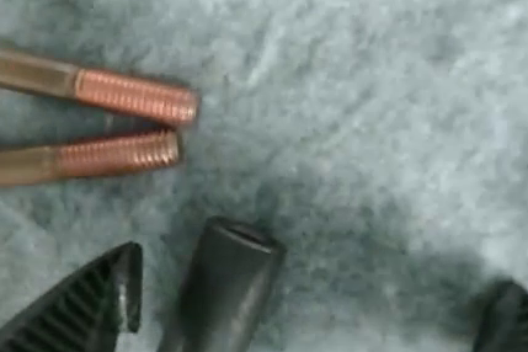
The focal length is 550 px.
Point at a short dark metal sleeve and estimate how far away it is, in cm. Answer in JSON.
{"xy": [219, 304], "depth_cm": 11.9}
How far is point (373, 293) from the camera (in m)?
0.12
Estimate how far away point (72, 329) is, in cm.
9.8
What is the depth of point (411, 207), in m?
0.12
